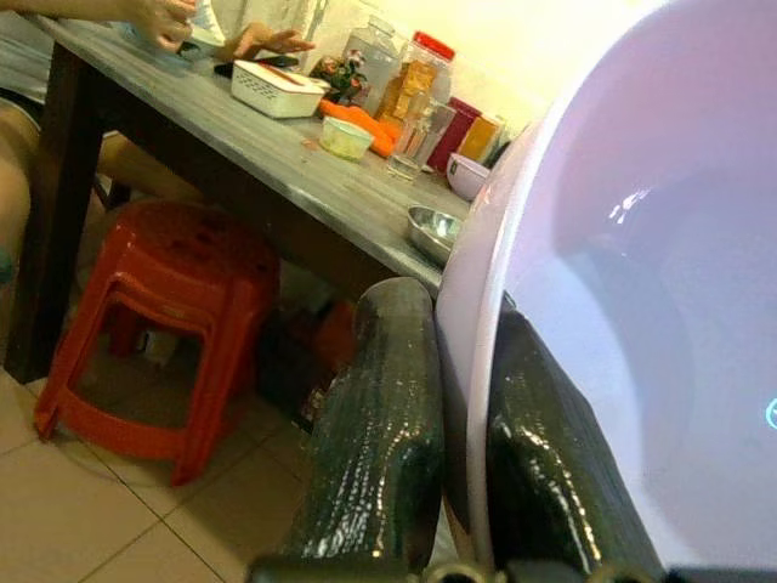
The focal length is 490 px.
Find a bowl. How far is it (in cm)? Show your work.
Pixel: (344, 139)
Edges: (323, 131), (367, 148)
Span in the image = √((367 - 323)² + (148 - 131)²) = 47 px
Physical span ≈ 7.9 cm
Distance = focal length × physical span / span in the image = 490 × 7.9 / 47 = 82.4 cm
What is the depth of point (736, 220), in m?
0.134
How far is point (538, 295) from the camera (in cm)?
12.5
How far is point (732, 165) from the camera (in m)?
0.126
